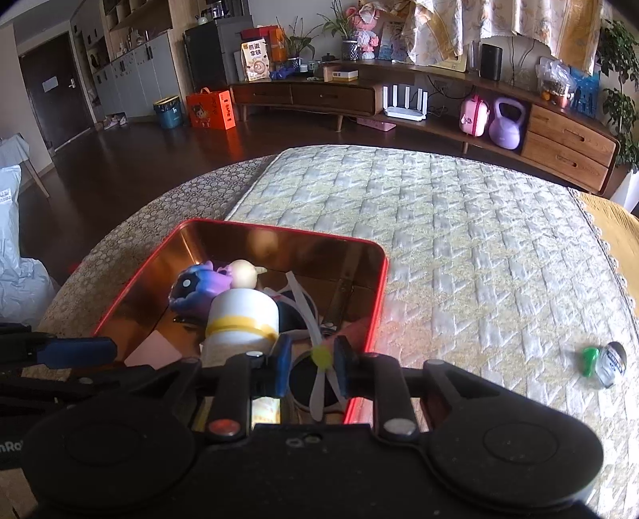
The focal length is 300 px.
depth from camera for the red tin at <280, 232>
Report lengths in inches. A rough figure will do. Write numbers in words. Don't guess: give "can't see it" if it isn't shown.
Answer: Nine inches.
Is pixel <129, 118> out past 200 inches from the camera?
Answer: Nope.
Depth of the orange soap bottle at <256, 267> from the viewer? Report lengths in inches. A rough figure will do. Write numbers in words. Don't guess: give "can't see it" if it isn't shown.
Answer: can't see it
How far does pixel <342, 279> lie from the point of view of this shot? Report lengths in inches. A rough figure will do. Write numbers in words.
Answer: Ten inches.
